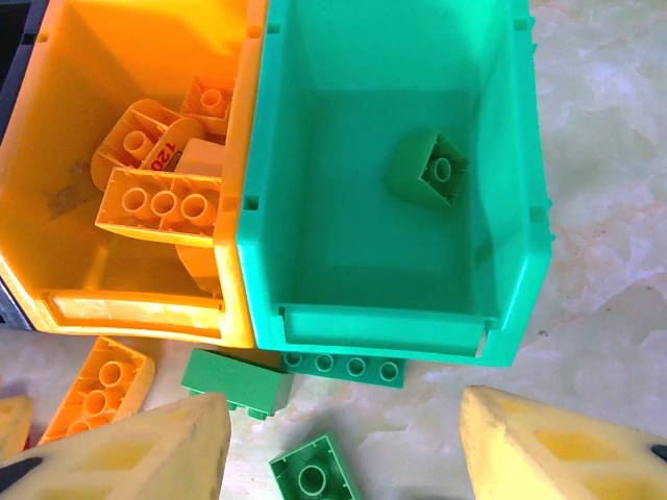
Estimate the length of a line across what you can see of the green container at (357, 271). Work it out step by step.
Physical span ≈ 12.0 cm
Opposite edges: (246, 182), (544, 182)
Span in the image = 544 - 246 = 298 px
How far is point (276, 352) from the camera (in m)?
0.214
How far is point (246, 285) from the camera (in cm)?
17.4
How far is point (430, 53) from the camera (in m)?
0.225
